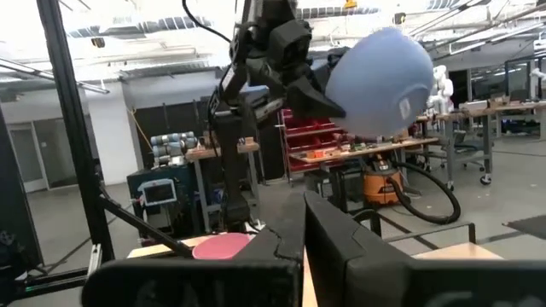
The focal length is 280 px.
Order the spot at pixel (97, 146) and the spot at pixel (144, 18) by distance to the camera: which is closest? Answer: the spot at pixel (144, 18)
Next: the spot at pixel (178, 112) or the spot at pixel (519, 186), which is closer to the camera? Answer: The spot at pixel (519, 186).
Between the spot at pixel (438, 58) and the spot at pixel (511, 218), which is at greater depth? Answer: I think the spot at pixel (438, 58).
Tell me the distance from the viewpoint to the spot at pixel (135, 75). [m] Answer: Estimated at 4.82 meters.
